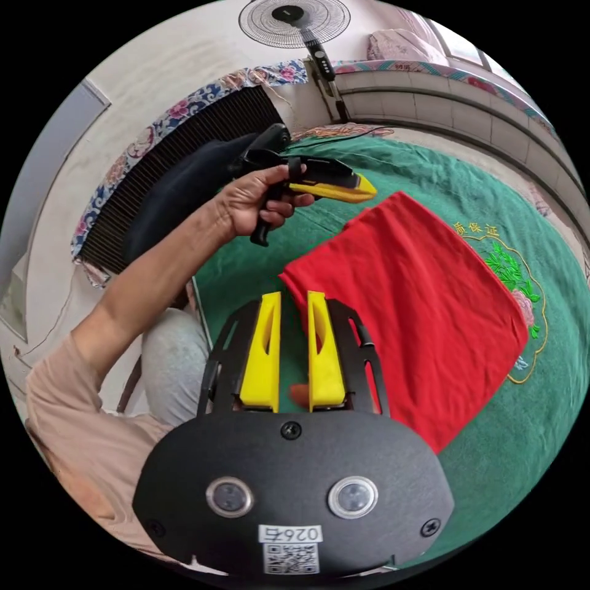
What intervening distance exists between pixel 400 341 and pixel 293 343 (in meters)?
0.177

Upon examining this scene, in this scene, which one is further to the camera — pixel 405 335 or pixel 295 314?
pixel 295 314

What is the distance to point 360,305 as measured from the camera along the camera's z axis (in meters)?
0.248

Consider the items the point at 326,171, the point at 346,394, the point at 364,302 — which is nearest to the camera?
the point at 346,394

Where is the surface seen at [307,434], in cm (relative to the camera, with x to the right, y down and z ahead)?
(0.3, 4.1, 4.3)

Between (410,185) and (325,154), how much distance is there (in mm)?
402

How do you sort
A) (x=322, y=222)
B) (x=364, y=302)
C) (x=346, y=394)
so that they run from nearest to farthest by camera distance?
(x=346, y=394)
(x=364, y=302)
(x=322, y=222)

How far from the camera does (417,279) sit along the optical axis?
0.218 meters

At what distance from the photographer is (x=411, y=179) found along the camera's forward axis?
0.359m

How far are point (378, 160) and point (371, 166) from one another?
1.33 inches

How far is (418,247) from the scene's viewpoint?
22.5 cm

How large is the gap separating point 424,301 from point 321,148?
76.4 centimetres

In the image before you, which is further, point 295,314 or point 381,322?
point 295,314

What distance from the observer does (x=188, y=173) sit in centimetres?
44.9

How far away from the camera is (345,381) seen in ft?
0.217

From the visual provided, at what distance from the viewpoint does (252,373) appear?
0.070m

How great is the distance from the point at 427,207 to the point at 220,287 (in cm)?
57.1

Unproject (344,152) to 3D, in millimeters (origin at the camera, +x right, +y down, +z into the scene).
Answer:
(180, -560, 506)

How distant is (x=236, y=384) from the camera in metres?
0.065

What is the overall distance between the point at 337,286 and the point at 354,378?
216 millimetres

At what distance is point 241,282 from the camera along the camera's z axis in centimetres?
42.5

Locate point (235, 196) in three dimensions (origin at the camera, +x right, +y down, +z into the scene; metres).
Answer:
(-0.084, -0.140, 0.202)

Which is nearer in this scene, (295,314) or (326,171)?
(326,171)
